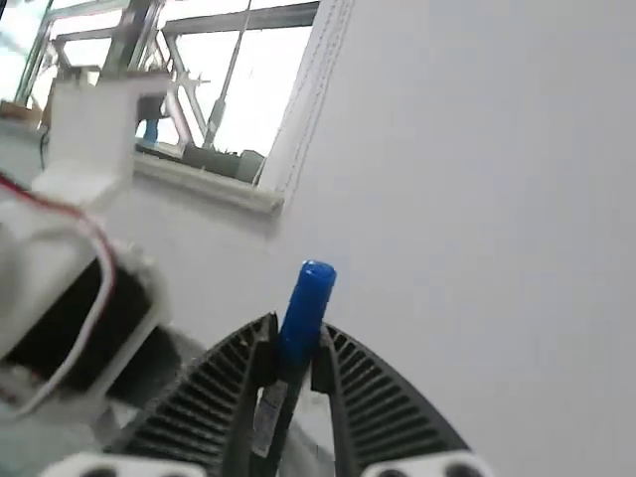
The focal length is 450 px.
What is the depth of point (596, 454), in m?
0.348
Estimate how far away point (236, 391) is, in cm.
9.5
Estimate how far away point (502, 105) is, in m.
0.458
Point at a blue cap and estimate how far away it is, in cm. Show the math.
Location: (299, 337)
Opposite edges: (292, 362), (320, 263)
Apparent size = √((320 − 292)² + (362 − 263)²) = 103 px
Physical size ≈ 2.8 cm
Distance = focal length × physical size ÷ apparent size = 450 × 2.8 ÷ 103 = 12.2 cm
